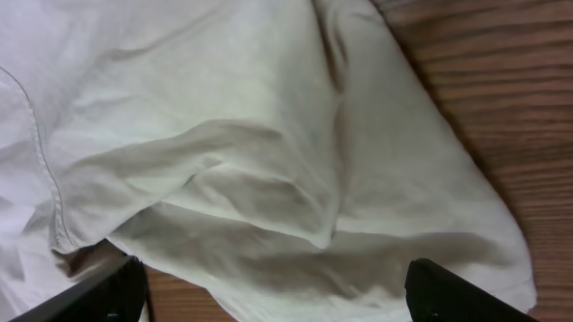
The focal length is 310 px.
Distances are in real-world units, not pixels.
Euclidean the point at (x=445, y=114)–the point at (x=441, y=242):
7.7 centimeters
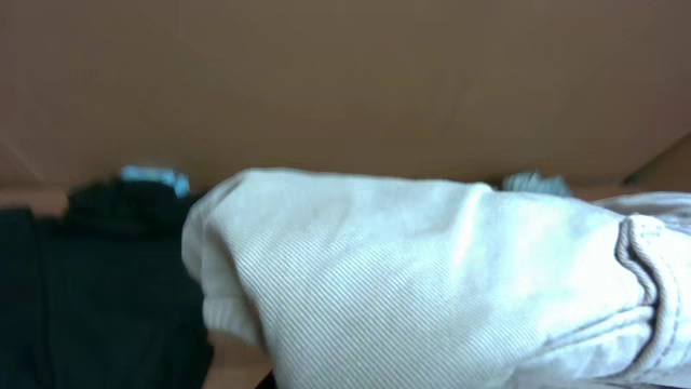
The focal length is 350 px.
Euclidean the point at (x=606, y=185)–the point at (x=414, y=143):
64.6 centimeters
